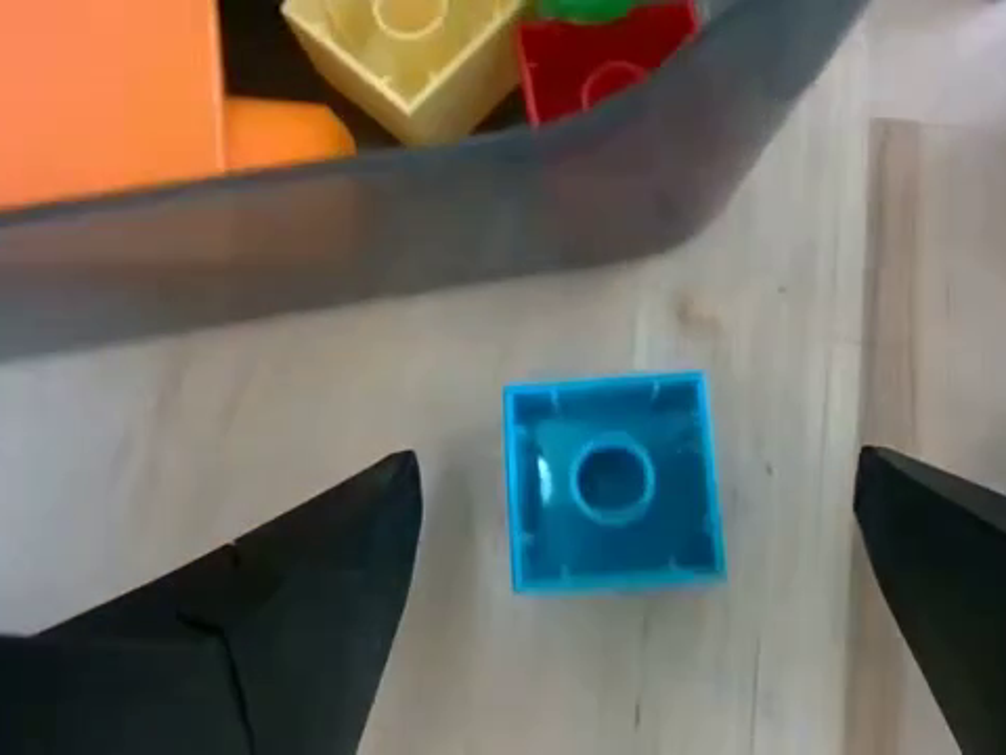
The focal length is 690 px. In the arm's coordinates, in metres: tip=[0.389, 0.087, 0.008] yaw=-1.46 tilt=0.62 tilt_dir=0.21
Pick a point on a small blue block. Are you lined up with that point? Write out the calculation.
Small blue block: pixel (608, 441)
Spot straight below the gripper: (655, 496)
Offset right in the picture ≈ -0.008 m
Offset up in the picture ≈ 0.010 m
Picture right, in the arm's axes = (cos(yaw), sin(yaw)) = (cos(-1.46), sin(-1.46)) = (0.111, -0.994)
Picture up, in the arm's axes = (-sin(yaw), cos(yaw)) = (0.994, 0.111)
Move = offset right · picture right + offset up · picture up = -0.008 · (0.111, -0.994) + 0.010 · (0.994, 0.111) = (0.009, 0.009) m
Target = tip + move = (0.389, 0.087) + (0.009, 0.009) = (0.398, 0.096) m
Distance to move = √(0.009² + 0.009²) = 0.013 m
Lined up (within 0.02 m)? 0.013 < 0.02, so yes
